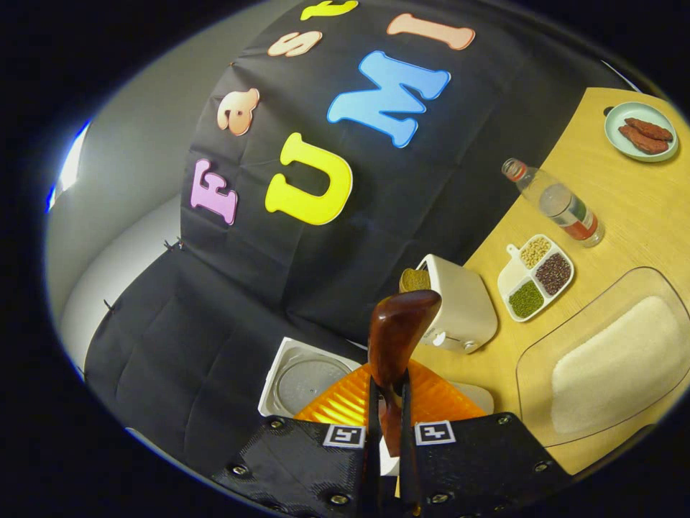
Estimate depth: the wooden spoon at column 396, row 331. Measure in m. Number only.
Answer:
0.083
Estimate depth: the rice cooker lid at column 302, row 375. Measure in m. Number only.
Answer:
0.550
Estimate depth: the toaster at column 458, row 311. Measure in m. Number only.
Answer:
0.390
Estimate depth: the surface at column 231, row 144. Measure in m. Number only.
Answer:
0.808
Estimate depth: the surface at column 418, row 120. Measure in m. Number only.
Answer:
0.567
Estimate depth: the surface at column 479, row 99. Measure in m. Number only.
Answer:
0.442
